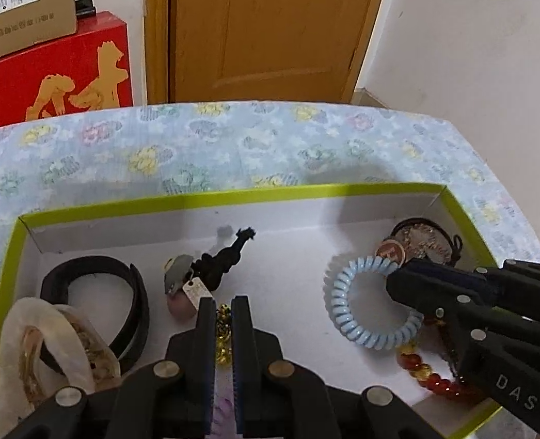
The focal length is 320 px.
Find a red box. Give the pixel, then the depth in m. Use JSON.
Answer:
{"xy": [41, 81], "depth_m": 0.451}

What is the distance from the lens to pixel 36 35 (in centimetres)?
39.2

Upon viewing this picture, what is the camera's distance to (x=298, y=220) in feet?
0.630

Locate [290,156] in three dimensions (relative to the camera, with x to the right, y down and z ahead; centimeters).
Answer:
(1.7, -5.0, 24.8)

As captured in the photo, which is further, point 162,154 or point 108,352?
point 162,154

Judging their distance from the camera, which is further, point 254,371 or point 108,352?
point 108,352

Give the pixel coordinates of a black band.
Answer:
(102,287)

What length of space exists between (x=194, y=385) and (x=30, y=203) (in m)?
0.181

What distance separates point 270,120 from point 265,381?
0.240 metres

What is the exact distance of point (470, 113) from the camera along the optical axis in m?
0.998

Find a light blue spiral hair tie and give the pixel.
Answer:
(361, 308)

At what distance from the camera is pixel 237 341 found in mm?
91

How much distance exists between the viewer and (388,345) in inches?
6.04

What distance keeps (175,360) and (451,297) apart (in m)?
0.125

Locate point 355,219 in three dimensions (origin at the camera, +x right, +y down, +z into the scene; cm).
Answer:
(5.8, 0.0, 20.8)

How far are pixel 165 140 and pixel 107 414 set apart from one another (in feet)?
0.690

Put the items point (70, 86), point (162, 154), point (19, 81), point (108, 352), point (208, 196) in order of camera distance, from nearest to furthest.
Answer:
point (108, 352), point (208, 196), point (162, 154), point (19, 81), point (70, 86)

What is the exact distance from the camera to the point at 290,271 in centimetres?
17.7

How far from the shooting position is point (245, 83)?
0.966 meters

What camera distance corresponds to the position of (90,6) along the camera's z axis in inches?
20.44
